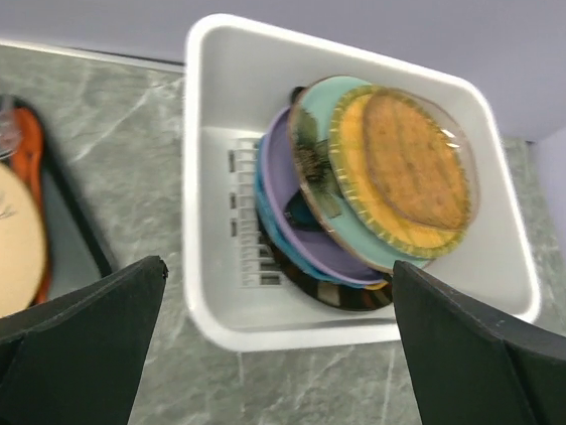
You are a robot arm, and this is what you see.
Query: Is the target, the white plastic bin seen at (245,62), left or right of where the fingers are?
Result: left
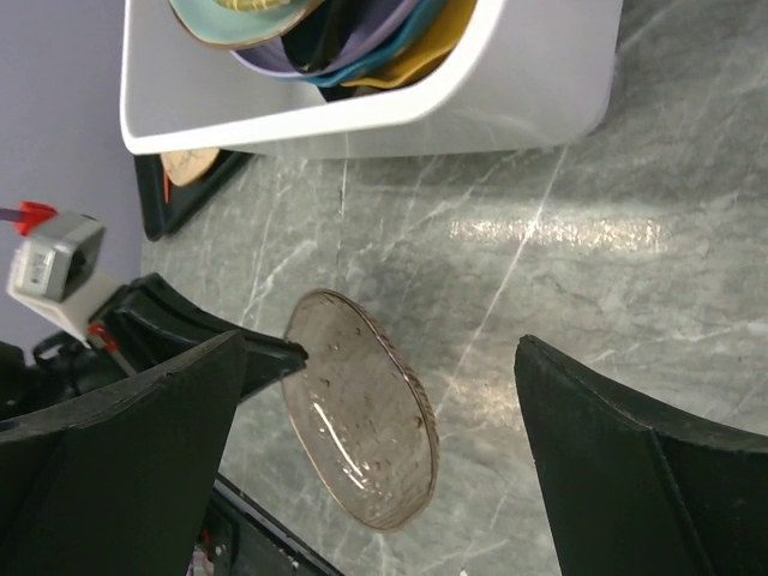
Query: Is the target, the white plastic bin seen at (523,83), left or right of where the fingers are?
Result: right
